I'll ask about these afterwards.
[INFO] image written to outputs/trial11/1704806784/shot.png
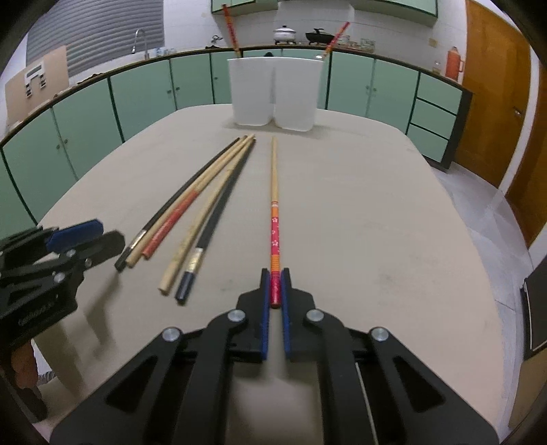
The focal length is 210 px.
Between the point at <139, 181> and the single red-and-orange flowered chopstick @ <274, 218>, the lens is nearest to the single red-and-orange flowered chopstick @ <274, 218>.
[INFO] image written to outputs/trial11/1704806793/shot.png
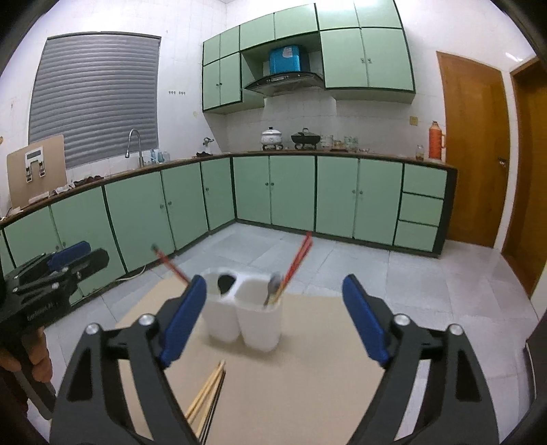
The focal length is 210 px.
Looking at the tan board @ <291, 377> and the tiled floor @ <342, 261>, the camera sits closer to the tan board.
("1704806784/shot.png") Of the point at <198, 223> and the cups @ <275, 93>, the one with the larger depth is the cups @ <275, 93>.
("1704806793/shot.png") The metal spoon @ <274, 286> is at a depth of 13.3 inches.
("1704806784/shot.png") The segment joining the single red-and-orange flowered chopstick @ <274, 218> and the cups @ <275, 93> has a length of 9.6 inches.
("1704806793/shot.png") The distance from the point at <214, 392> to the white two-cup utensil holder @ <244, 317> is 5.7 inches.
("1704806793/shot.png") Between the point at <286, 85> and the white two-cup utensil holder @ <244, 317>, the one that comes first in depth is the white two-cup utensil holder @ <244, 317>.
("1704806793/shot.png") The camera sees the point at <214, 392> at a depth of 9.6 inches.
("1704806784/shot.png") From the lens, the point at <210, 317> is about 4.4 inches away.
